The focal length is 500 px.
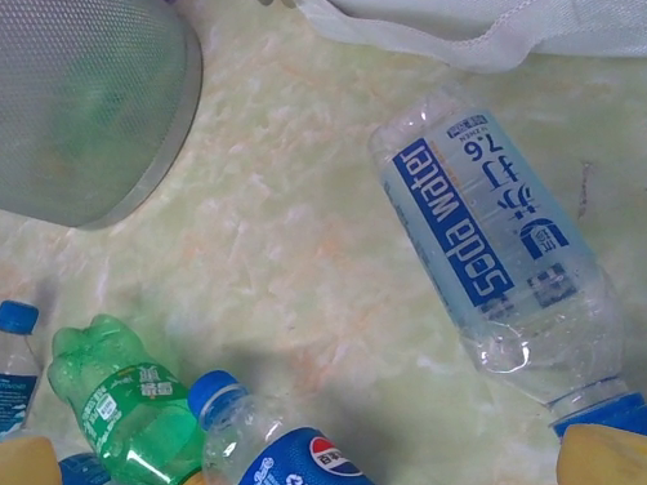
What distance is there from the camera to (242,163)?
35.5cm

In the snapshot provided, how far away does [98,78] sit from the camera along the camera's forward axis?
0.319 metres

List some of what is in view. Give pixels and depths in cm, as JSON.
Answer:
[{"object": "green bottle", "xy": [126, 408], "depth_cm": 26.5}, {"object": "bin", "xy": [49, 79], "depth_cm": 29.4}, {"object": "white box", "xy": [462, 1], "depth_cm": 23.1}, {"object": "soda bottle", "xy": [500, 245], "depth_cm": 18.8}]

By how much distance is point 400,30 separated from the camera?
0.807 feet

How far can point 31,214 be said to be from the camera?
1.270 ft

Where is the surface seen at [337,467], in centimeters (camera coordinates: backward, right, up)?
(-21.3, 0.6, -9.7)

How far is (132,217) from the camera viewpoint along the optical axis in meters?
0.405

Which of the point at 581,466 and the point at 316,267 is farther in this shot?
the point at 316,267

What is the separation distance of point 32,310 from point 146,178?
15.3cm

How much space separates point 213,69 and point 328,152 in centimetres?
15.1

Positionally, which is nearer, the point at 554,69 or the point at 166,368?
the point at 554,69

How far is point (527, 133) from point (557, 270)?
101 millimetres

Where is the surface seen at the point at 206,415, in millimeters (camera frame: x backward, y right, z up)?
(-261, -62, -92)

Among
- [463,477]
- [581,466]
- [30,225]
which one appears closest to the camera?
[581,466]

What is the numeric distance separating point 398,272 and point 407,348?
0.132 feet

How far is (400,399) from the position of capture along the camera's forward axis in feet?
0.816

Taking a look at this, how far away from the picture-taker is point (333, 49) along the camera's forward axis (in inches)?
13.38

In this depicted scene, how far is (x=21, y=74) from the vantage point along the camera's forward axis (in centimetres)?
28.1
